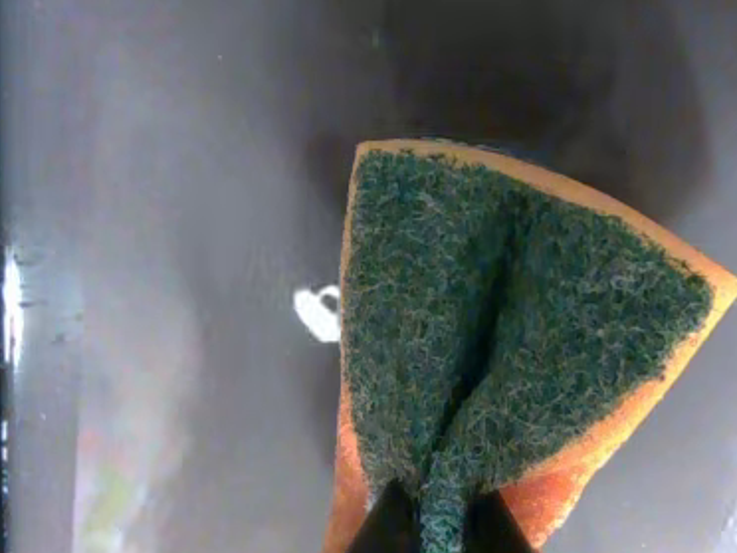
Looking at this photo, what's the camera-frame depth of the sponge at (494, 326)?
0.091 m
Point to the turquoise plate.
no turquoise plate visible
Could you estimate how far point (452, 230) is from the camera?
0.087 m
